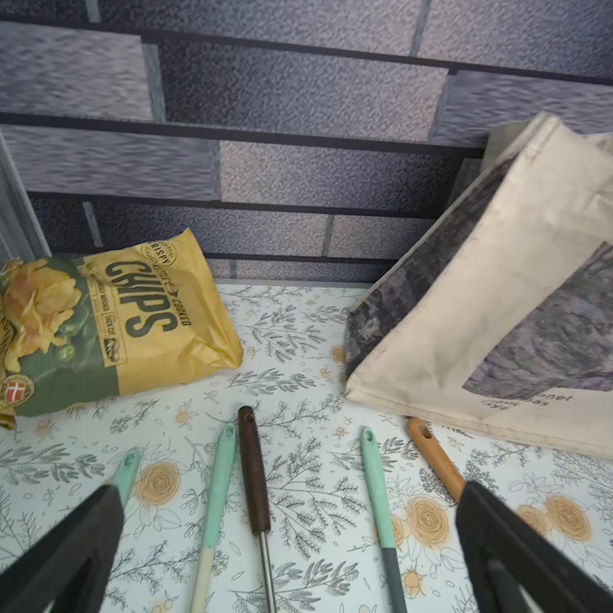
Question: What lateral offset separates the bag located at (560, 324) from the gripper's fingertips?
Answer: right by 22.4 centimetres

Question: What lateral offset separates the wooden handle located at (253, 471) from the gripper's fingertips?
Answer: left by 2.9 centimetres

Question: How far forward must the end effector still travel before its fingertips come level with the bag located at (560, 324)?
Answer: 17.9 centimetres

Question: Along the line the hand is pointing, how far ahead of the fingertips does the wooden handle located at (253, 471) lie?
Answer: 16.3 centimetres

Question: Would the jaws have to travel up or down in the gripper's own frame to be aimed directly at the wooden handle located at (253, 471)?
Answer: down

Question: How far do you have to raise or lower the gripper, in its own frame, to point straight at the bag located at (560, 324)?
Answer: down by 5.1 centimetres

